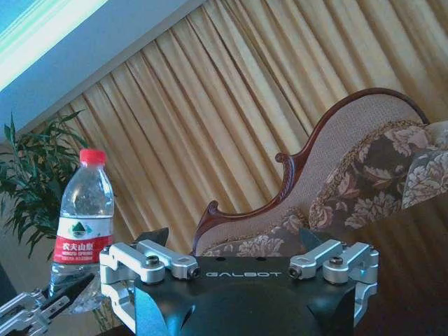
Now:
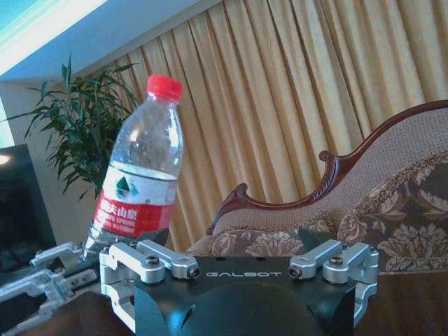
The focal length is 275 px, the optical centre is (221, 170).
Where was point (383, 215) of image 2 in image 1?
[342, 195]
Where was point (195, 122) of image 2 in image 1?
[152, 154]
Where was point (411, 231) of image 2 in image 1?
[367, 203]
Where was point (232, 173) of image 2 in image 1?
[199, 195]
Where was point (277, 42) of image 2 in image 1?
[213, 67]
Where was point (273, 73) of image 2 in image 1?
[215, 94]
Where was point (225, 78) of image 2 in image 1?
[172, 107]
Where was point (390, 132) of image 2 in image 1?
[329, 125]
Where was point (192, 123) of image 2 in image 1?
[149, 156]
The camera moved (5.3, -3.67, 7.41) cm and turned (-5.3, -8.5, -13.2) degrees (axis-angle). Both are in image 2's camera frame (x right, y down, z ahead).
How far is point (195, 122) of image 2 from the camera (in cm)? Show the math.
In image 1: (152, 154)
Lens distortion: small
Corrected for the turn = (152, 154) rotated by (5.3, 8.5, 13.2) degrees = (201, 119)
Shift in x = 201 - 195 = 6 px, too small to triangulate
Depth ~ 250.9 cm
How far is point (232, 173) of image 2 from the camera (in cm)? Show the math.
In image 1: (199, 195)
Lens distortion: small
Corrected for the turn = (199, 195) rotated by (5.3, 8.5, 13.2) degrees = (237, 169)
Shift in x = 237 - 232 = 5 px, too small to triangulate
Depth ~ 245.0 cm
